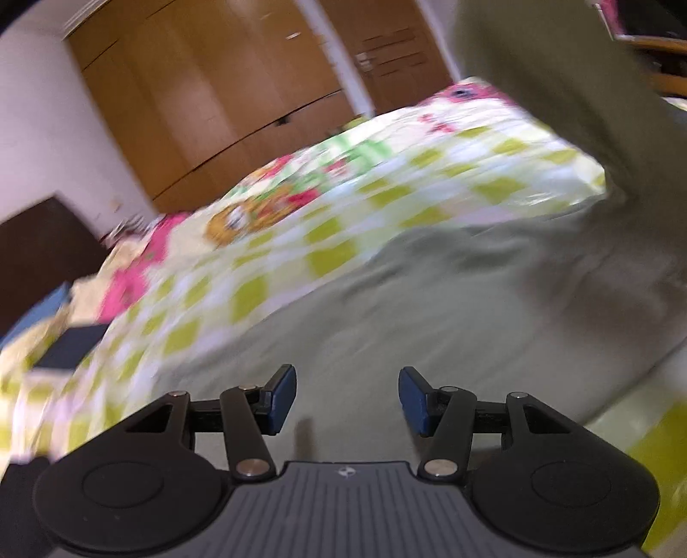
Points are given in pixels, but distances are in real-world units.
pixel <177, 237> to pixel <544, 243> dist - 96 centimetres
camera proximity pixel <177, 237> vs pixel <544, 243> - pixel <544, 243>
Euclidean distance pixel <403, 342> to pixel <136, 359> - 38 centimetres
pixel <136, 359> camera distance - 38 centimetres
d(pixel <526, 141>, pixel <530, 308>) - 38 centimetres
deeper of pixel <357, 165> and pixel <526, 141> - pixel <357, 165>
